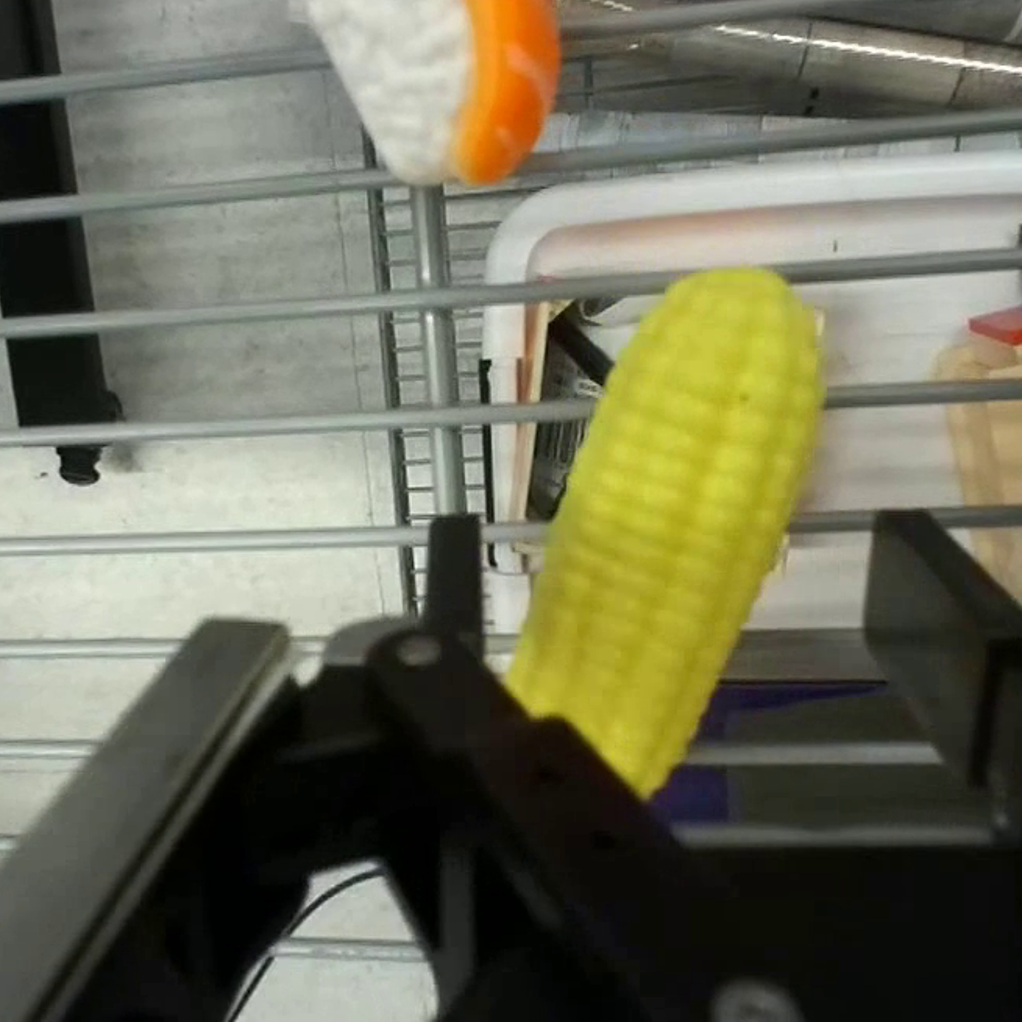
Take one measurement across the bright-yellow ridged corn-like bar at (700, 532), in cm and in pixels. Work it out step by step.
Actual span ~ 3.1 cm
Edge pixels: (567, 479), (775, 563)
Span in the image = sqrt((775 - 567)**2 + (563 - 479)**2) = 224 px
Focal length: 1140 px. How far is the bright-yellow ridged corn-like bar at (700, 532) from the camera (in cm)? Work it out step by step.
Distance from the camera = focal length * actual span / span in the image = 1140 * 3.1 / 224 = 15.8 cm
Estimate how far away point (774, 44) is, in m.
0.684
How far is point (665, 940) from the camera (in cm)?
7.6
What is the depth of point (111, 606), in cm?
100.4
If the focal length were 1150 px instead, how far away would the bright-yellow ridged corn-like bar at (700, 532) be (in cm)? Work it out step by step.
Distance from the camera = focal length * actual span / span in the image = 1150 * 3.1 / 224 = 15.9 cm
